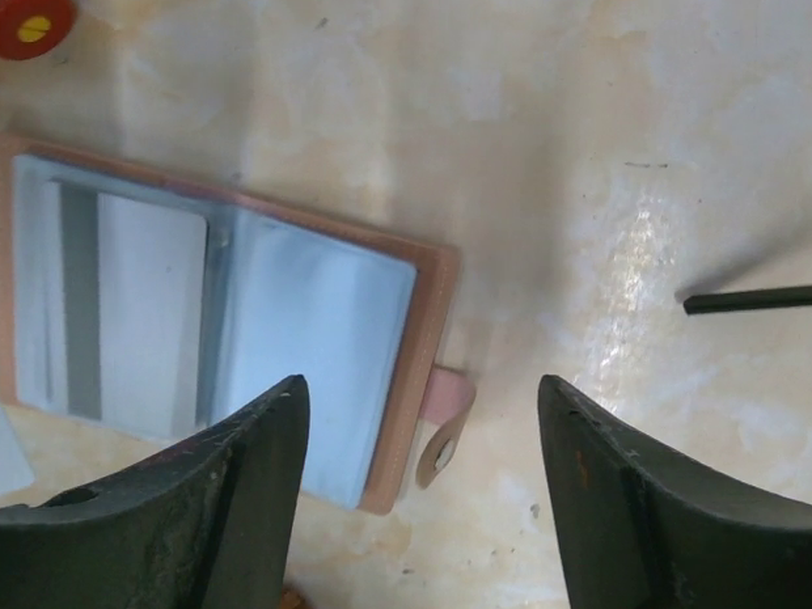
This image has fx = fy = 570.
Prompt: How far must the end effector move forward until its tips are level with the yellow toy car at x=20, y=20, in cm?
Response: 8.2 cm

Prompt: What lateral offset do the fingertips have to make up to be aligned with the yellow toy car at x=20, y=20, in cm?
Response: left by 11.3 cm

